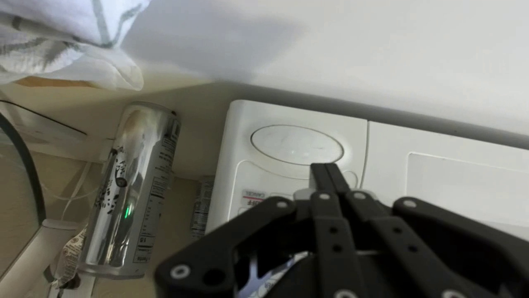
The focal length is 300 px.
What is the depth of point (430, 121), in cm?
23.7
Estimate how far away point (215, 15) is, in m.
0.16
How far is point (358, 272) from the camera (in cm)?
7.6
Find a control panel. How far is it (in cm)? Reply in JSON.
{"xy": [244, 174], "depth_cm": 19.3}
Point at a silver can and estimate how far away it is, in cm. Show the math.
Position in the image: (132, 191)
Edges: (108, 278), (156, 104)
Size in the image = √((156 − 108)² + (278 − 104)²) = 180 px
True size ≈ 14.6 cm
Distance = focal length × true size ÷ size in the image = 300 × 14.6 ÷ 180 = 24.3 cm
